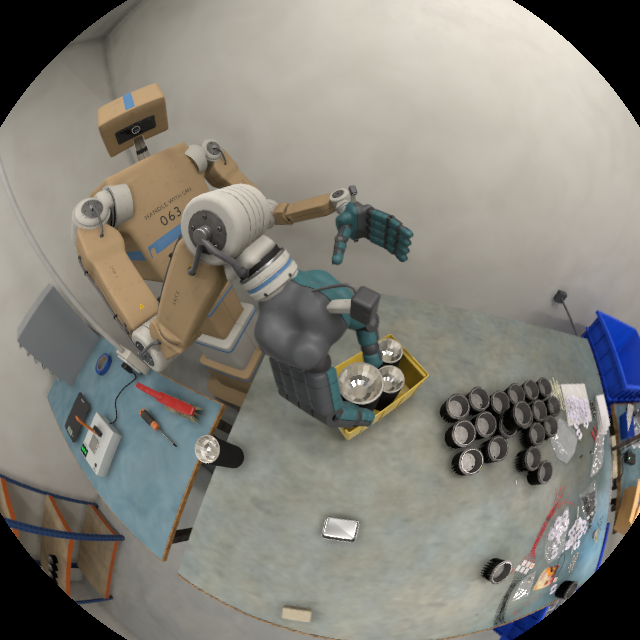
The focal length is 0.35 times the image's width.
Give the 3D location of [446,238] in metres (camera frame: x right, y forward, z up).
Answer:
(0.622, 0.937, 0.401)

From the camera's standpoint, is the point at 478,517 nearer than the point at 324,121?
Yes

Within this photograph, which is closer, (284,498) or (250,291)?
(250,291)

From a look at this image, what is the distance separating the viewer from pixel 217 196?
0.500 feet

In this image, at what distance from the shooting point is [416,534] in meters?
0.33

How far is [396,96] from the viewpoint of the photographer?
0.52 m

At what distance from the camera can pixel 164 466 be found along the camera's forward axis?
0.47 metres

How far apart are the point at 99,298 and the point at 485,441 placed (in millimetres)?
2109

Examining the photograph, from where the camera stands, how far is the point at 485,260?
932 millimetres

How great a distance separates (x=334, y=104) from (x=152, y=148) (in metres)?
1.19

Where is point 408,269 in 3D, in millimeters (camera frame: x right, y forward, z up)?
(489, 1158, 279)

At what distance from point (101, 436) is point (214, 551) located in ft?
1.84

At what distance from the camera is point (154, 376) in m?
0.67

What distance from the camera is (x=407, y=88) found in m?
0.47

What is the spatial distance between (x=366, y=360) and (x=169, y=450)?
65.3cm

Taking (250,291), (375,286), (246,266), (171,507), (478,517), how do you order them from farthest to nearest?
(375,286) > (171,507) > (478,517) > (250,291) > (246,266)

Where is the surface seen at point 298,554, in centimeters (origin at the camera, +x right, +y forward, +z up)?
(-5.1, 32.4, -55.8)

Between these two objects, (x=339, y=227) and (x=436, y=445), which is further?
(x=339, y=227)

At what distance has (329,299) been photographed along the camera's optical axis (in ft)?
0.66

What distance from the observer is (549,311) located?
0.94m

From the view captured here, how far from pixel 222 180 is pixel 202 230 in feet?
2.24

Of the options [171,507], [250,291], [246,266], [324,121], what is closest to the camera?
[246,266]

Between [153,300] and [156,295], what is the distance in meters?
1.57
